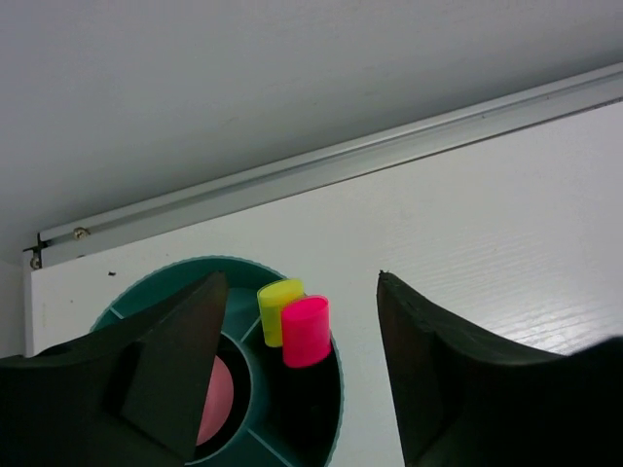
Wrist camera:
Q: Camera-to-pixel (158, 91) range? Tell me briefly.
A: It's roughly 28.9 cm from the lens.
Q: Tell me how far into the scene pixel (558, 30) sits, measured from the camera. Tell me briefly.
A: I'd estimate 36.3 cm.
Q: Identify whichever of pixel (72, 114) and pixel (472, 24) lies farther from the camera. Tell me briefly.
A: That would be pixel (472, 24).
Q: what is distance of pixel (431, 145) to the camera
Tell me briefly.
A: Approximately 38.0 cm.
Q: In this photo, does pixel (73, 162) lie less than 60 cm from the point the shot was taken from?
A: yes
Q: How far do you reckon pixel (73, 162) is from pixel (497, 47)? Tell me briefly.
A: roughly 39.9 cm
